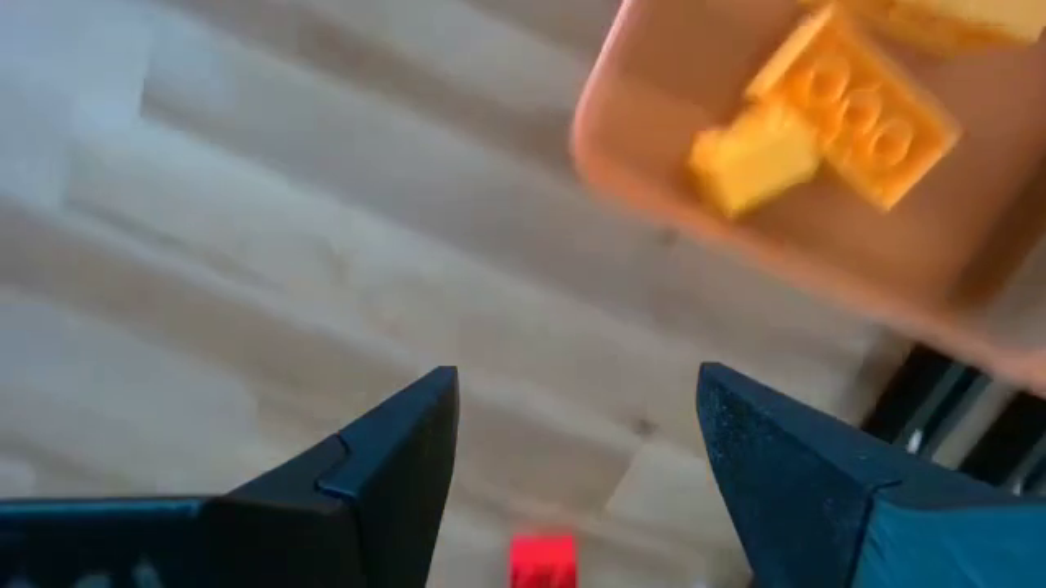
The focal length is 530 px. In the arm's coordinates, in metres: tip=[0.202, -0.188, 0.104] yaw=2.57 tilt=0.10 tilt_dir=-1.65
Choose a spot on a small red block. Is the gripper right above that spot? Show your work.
Small red block: at (543, 554)
Going straight down, the gripper lands at: (573, 263)
Error right in the picture ≈ -0.012 m
Error up in the picture ≈ -0.148 m
Picture right, in the arm's axes = (cos(yaw), sin(yaw)) = (cos(2.57), sin(2.57)) = (-0.841, 0.541)
Picture up, in the arm's axes = (-sin(yaw), cos(yaw)) = (-0.541, -0.841)
Move = error right × picture right + error up × picture up = -0.012 × (-0.841, 0.541) + (-0.148) × (-0.541, -0.841) = (0.090, 0.118) m
Goal = tip + move = (0.202, -0.188) + (0.090, 0.118) = (0.292, -0.070) m
Length of the move = √(0.090² + 0.118²) = 0.148 m
Lined up (within 0.02 m)? 0.148 ≥ 0.02, so no
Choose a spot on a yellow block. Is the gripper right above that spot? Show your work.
Yellow block: at (888, 131)
Going straight down, the gripper lands at: (573, 263)
Error right in the picture ≈ 0.108 m
Error up in the picture ≈ 0.054 m
Picture right, in the arm's axes = (cos(yaw), sin(yaw)) = (cos(2.57), sin(2.57)) = (-0.841, 0.541)
Picture up, in the arm's axes = (-sin(yaw), cos(yaw)) = (-0.541, -0.841)
Move = error right × picture right + error up × picture up = 0.108 × (-0.841, 0.541) + 0.054 × (-0.541, -0.841) = (-0.120, 0.013) m
Goal = tip + move = (0.202, -0.188) + (-0.120, 0.013) = (0.082, -0.175) m
Length of the move = √((-0.120)² + 0.013²) = 0.121 m
Lined up (within 0.02 m)? 0.121 ≥ 0.02, so no
